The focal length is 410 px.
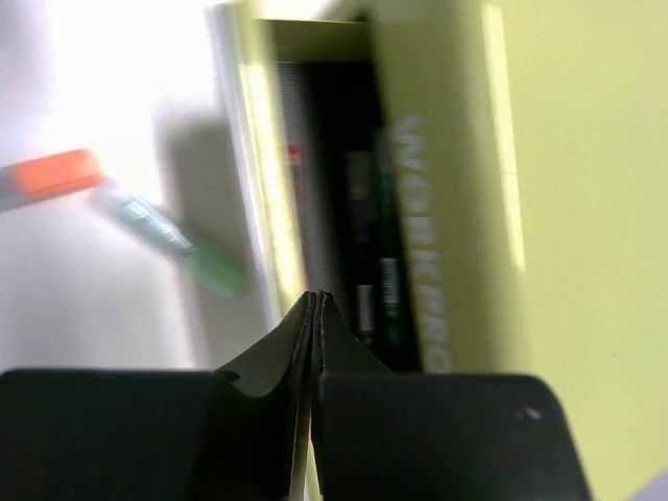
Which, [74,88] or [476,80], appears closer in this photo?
[476,80]

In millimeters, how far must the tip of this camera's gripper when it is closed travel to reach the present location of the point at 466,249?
68

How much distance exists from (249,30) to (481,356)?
172 mm

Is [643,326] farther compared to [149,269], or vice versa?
[149,269]

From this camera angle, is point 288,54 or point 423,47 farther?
point 288,54

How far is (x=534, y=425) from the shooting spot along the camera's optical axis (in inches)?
1.23

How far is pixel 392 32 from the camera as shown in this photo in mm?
182

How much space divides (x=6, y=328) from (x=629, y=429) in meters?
0.36

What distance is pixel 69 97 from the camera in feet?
0.86

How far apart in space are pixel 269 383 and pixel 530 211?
5.29 inches

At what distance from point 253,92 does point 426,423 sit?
17.1 centimetres

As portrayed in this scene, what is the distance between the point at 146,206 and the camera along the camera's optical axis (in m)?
0.28

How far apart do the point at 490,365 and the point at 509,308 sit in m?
0.03

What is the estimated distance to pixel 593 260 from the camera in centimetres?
17.9

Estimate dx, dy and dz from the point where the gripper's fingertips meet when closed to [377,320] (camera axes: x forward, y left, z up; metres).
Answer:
(0.123, -0.035, -0.026)

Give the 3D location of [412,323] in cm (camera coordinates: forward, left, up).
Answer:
(26.9, -5.2, -4.4)

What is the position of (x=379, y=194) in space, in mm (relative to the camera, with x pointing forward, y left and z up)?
(257, -28, 39)

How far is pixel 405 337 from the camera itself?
0.895 ft

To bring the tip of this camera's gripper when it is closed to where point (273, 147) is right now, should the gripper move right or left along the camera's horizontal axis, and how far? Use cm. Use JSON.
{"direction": "left", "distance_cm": 2.0}

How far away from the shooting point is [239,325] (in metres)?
0.32

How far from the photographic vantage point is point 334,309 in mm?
126

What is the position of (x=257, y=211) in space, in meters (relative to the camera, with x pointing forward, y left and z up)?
(0.184, 0.035, 0.020)

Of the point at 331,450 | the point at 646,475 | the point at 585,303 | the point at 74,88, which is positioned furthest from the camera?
the point at 74,88

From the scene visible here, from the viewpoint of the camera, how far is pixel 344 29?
0.20 m

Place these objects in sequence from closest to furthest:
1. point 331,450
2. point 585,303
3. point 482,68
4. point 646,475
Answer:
point 331,450
point 482,68
point 585,303
point 646,475

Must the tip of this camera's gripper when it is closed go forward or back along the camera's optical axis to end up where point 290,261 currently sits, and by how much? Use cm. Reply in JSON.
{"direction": "forward", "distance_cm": 3.6}
